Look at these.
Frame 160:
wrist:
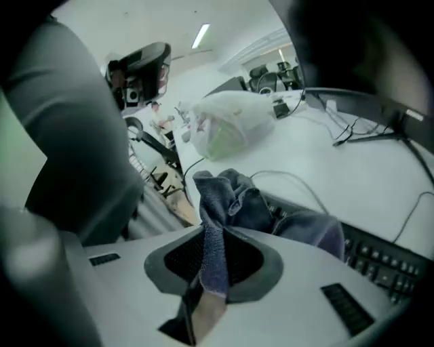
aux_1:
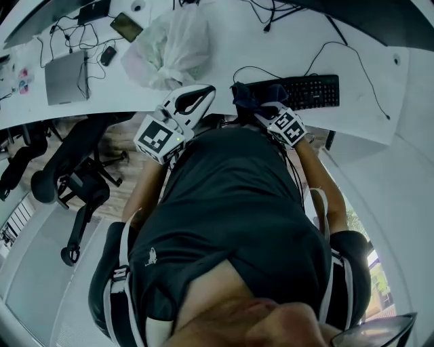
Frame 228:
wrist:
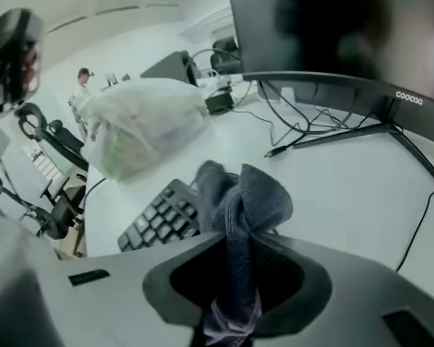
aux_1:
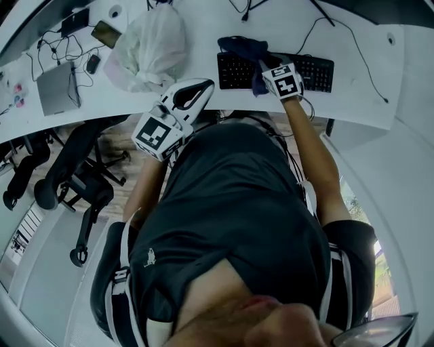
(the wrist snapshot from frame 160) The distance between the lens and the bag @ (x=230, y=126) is 26.6 centimeters.
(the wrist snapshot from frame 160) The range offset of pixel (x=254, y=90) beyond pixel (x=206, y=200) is 122.3 centimeters.
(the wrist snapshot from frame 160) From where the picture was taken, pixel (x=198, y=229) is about 9.6 centimeters away.
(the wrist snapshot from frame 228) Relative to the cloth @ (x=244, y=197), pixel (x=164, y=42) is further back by 308.4 centimeters.
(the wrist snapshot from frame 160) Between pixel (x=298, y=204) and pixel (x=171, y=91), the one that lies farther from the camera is pixel (x=171, y=91).
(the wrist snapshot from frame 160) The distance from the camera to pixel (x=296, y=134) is 25.6 centimeters.
